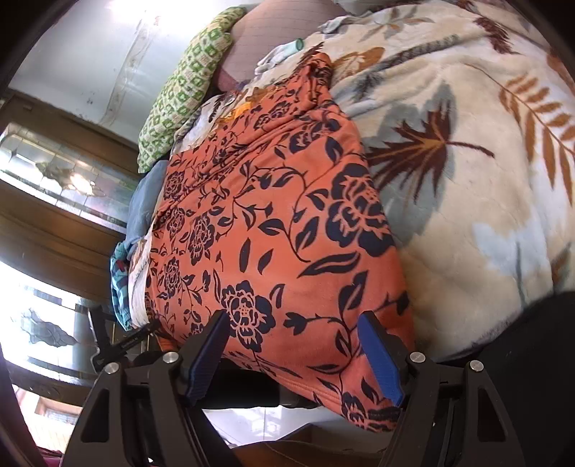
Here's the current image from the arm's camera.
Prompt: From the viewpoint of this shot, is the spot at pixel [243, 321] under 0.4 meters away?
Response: Yes.

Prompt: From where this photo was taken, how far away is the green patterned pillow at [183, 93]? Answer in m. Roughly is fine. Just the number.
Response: 0.53

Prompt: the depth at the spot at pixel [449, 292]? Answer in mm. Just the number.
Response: 106

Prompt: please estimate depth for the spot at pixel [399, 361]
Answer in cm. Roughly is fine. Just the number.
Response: 7

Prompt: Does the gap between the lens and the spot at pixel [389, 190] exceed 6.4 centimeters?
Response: Yes.

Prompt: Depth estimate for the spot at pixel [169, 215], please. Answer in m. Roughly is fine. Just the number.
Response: 0.44

